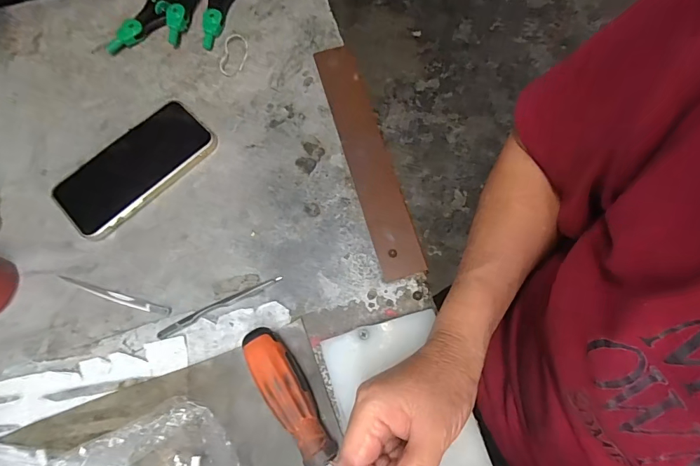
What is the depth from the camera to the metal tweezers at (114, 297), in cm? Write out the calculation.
Opposite edges: (59, 278), (171, 312)
True size across the line of sight ≈ 10.1 cm
Size in pixels = √((171 - 59)² + (312 - 278)²) = 117 px
Focal length ≈ 400 px
Depth = focal length × true size / size in pixels = 400 × 10.1 / 117 = 34.5 cm
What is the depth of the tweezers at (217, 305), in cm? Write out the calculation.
Opposite edges: (157, 338), (278, 276)
True size across the line of sight ≈ 11.5 cm
Size in pixels = √((278 - 157)² + (338 - 276)²) = 136 px
Depth = focal length × true size / size in pixels = 400 × 11.5 / 136 = 33.8 cm
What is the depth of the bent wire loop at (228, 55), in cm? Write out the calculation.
Opposite edges: (239, 33), (229, 77)
True size across the line of sight ≈ 4.8 cm
Size in pixels = √((239 - 229)² + (77 - 33)²) = 45 px
Depth = focal length × true size / size in pixels = 400 × 4.8 / 45 = 42.7 cm
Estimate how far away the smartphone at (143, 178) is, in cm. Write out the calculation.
Opposite edges: (70, 221), (199, 121)
True size across the line of sight ≈ 15.7 cm
Size in pixels = √((199 - 70)² + (221 - 121)²) = 163 px
Depth = focal length × true size / size in pixels = 400 × 15.7 / 163 = 38.5 cm
